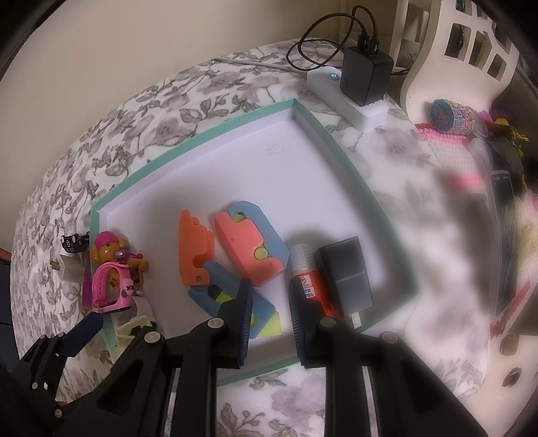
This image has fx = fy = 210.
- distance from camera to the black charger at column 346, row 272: 12.9cm
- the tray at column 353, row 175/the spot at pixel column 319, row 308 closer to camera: the spot at pixel column 319, row 308
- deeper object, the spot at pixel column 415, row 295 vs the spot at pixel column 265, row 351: the spot at pixel column 265, row 351
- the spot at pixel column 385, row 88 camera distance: 16.4cm
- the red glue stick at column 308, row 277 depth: 15.0cm
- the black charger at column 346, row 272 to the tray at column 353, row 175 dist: 9.0cm
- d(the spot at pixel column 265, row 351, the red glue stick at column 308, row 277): 7.6cm
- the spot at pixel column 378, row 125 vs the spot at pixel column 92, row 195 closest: the spot at pixel column 378, row 125
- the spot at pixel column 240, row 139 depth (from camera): 22.2cm
